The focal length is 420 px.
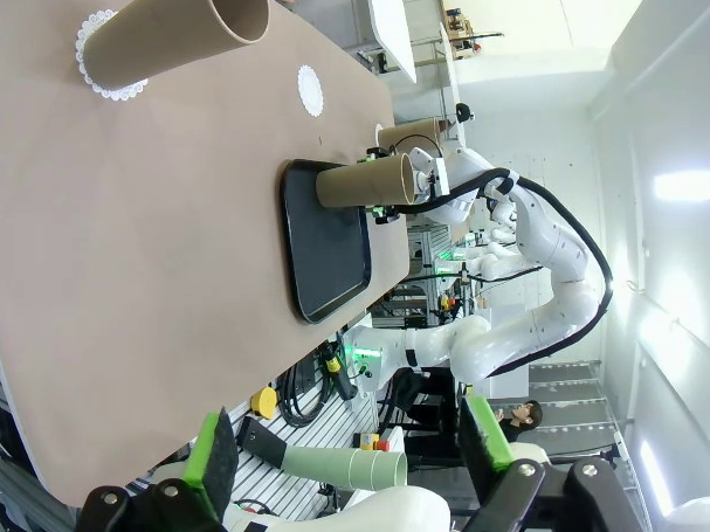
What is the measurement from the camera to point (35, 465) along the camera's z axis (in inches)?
9.34

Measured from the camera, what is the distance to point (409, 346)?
1157 mm

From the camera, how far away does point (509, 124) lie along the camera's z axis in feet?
17.431

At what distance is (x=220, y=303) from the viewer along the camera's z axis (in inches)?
18.83

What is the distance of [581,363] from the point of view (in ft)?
18.392

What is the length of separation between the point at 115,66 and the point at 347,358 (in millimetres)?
949

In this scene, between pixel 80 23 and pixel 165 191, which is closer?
pixel 80 23

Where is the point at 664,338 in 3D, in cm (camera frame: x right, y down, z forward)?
(293.8, 68.8, 323.0)

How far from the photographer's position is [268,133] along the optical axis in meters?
0.588

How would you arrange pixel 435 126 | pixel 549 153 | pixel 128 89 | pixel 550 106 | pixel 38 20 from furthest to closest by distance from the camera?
pixel 549 153
pixel 550 106
pixel 435 126
pixel 128 89
pixel 38 20

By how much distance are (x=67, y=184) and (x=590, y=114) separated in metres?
6.083

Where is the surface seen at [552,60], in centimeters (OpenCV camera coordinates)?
(201.8, -209.7, 365.3)

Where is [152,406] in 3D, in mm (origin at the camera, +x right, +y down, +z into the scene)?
(-197, 137, 366)

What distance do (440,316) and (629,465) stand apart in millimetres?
3070

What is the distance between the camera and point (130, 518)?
0.086 m

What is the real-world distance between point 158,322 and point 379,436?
1055 mm

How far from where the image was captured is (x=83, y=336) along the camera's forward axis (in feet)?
0.989

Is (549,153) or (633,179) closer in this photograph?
(633,179)

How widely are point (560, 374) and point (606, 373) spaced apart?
69.6 cm

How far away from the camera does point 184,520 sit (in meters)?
0.085

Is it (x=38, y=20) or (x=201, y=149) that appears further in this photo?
(x=201, y=149)

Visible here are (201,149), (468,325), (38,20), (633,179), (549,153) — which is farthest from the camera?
(549,153)

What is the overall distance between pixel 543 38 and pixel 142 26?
5192mm
